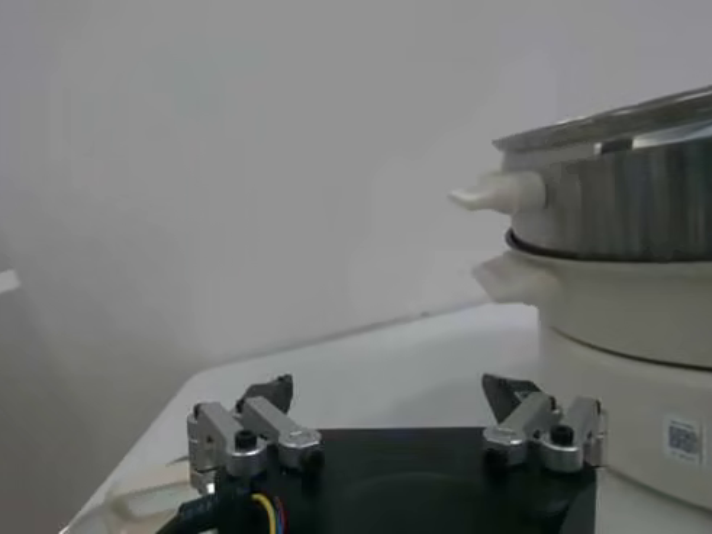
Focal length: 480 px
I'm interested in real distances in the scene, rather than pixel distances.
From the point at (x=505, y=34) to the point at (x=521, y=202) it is 17 in.
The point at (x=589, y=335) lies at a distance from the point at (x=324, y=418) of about 11 in.
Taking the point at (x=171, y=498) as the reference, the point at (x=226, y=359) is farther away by 15 in.
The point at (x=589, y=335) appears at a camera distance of 11 in.
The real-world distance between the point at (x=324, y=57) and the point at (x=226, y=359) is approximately 17 in.
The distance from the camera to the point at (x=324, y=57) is 24 in.
